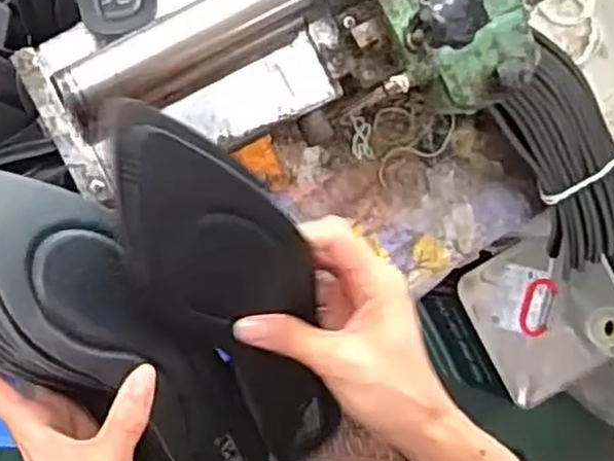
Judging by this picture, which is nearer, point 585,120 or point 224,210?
point 224,210

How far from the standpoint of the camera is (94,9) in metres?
0.464

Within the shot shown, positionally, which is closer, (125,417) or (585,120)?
(125,417)

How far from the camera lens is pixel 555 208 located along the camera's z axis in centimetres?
73.8

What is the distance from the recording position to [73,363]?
0.345m

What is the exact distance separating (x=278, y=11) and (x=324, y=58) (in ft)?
0.176

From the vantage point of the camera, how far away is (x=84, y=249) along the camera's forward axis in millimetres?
352

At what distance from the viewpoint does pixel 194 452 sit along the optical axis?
392mm

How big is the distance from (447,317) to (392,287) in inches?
33.85

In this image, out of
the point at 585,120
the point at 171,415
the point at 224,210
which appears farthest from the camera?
the point at 585,120

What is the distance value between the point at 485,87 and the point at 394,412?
0.246 meters

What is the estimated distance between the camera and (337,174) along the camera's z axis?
2.365 feet

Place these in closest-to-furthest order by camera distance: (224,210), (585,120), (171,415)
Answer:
1. (224,210)
2. (171,415)
3. (585,120)

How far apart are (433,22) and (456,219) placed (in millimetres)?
369

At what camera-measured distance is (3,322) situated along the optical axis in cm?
33.4

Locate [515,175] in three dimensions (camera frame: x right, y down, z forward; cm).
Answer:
(20.7, -5.5, 77.3)

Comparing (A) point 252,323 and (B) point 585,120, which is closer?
(A) point 252,323

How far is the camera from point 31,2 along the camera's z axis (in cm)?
64.5

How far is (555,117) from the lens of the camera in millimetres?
703

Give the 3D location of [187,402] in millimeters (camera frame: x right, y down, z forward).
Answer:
(-65, 93, 386)

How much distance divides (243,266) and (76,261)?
8.3 centimetres

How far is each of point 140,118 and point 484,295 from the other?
2.924 feet

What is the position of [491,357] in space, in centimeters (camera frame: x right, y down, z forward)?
(27.4, 19.4, 114.3)
